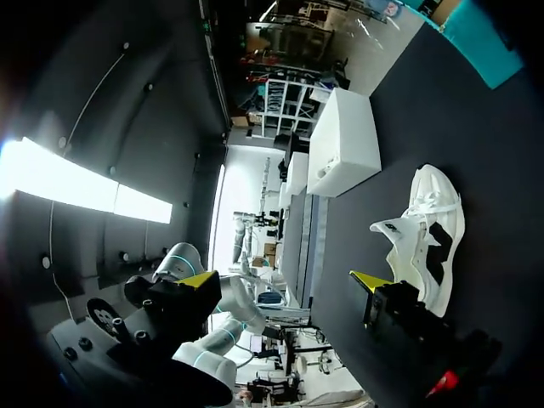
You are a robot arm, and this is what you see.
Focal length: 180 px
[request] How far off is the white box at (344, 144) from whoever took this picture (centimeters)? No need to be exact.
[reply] 45 centimeters
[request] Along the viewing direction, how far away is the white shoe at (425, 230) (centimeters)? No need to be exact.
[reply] 21 centimeters
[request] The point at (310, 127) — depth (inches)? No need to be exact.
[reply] 173 inches
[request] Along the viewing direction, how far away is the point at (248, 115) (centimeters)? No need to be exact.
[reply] 417 centimeters
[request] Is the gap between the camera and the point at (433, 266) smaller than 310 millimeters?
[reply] Yep
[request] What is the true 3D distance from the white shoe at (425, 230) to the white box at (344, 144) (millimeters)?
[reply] 326 millimeters
